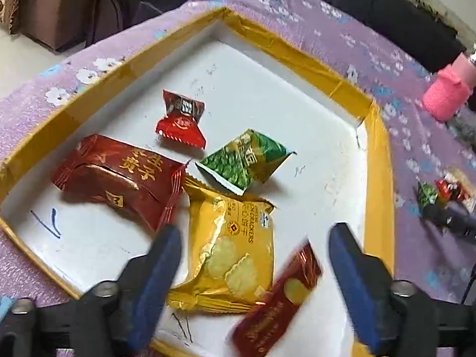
To get to the yellow cracker pack at <230, 253> in this view, which way must the gold-rimmed white tray at <381, 182> slide, left or right?

left

Compared with 2 centimetres, is the green pack at <245, 159> narrower? Return a boolean.

false

The gold-rimmed white tray at <381, 182>: which way does the green pack at <245, 159> have to move to get there, right or left?

right

If the gripper picked up the long red snack bar, would it bring it closer to the camera or farther from the camera to place it at the gold-rimmed white tray at <381, 182>?

farther

Down or up in the picture: which way must the dark red pack at <119, 179> go to end up at the yellow cracker pack at <230, 253>?

down

Please say which way the dark red pack at <119, 179> must be moved horizontally for it to be centred in this photo.

right

With the small red candy as the goal, is the required motion of the long red snack bar to the left or to the right in the image?

left

Considering only the image's vertical axis, to reach the yellow cracker pack at <230, 253>, which way does the small red candy need to move?

down

